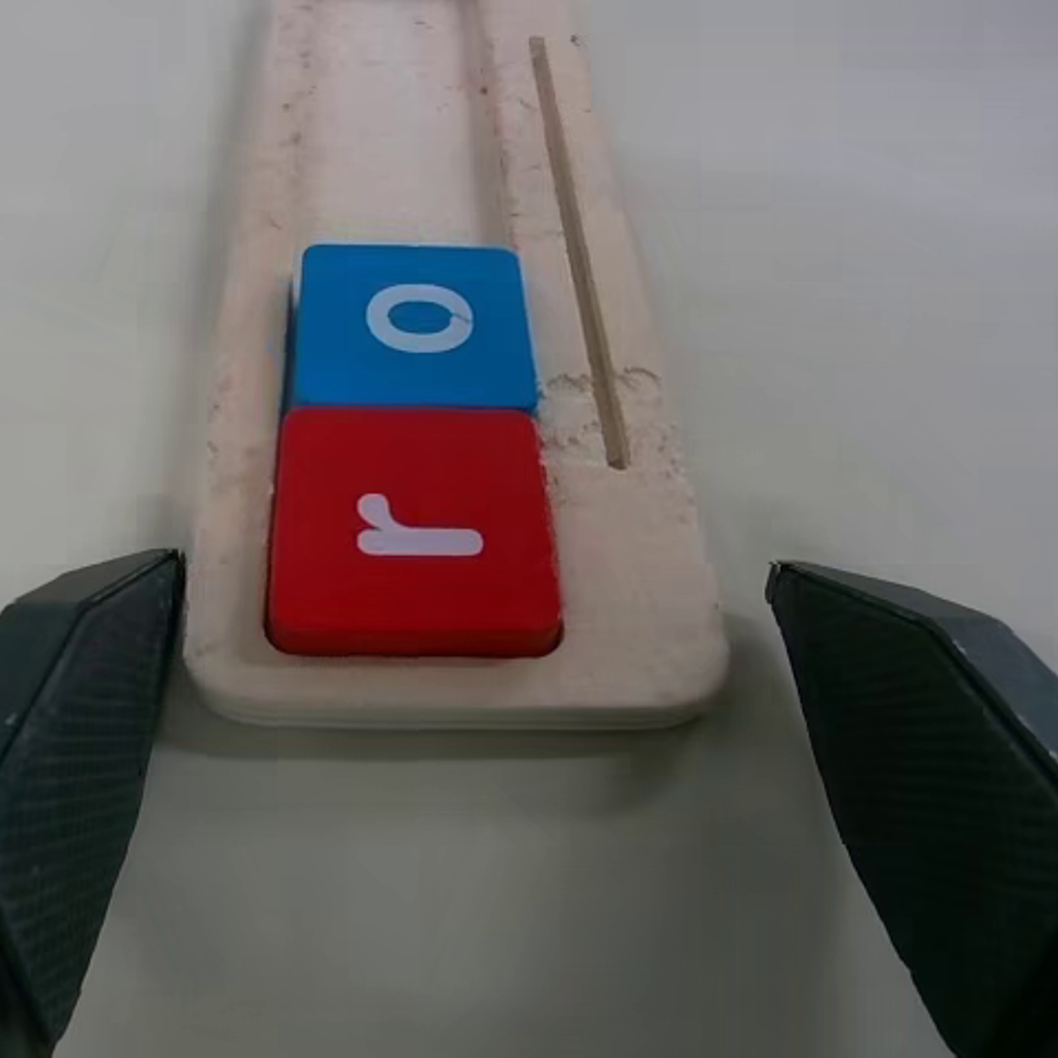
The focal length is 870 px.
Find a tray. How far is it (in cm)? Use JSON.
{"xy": [378, 133], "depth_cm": 14.8}
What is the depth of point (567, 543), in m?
0.100
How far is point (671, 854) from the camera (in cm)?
9.2
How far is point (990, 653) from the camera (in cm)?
6.9
